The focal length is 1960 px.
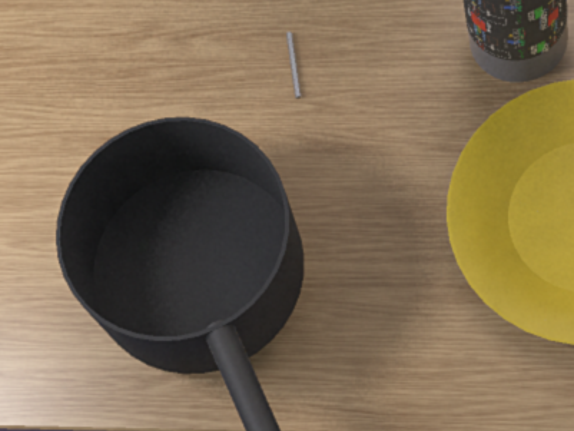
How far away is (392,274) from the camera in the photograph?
1.458 meters

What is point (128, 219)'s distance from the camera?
1501mm

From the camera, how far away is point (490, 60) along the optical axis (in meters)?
1.476

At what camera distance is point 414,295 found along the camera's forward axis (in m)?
1.450

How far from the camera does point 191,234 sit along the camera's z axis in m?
1.489

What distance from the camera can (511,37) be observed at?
56.04 inches

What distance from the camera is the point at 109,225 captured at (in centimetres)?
150.1

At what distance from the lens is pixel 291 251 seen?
1400 mm

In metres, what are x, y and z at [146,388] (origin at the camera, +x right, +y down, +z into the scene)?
(-0.104, 0.129, 1.455)

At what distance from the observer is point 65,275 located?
139.3cm
